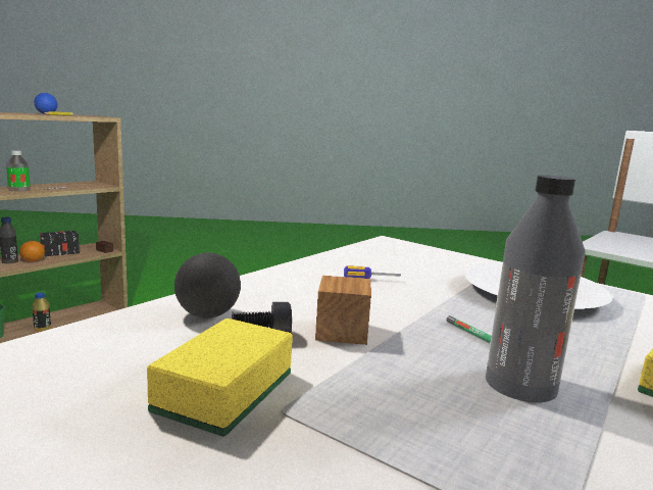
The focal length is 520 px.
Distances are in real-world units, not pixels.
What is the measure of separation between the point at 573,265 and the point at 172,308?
434 mm

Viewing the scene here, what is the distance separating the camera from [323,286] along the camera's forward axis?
0.56 m

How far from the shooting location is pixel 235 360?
413 millimetres

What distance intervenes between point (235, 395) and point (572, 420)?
27.9 cm

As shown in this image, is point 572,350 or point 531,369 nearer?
point 531,369

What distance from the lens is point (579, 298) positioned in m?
0.72

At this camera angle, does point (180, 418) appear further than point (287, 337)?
No

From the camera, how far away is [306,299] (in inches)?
26.42

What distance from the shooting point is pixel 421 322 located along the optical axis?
0.62m

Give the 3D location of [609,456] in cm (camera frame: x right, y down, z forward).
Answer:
(21.3, 15.9, 38.8)

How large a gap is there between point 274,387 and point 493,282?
0.44m

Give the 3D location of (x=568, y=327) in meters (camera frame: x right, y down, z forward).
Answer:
(0.209, 0.071, 0.445)

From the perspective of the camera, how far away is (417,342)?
0.56 metres

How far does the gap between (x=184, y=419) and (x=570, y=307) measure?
0.33m

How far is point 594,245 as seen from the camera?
177.7 centimetres

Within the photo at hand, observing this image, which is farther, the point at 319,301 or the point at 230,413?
the point at 319,301

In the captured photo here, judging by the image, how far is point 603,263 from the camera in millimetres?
2069
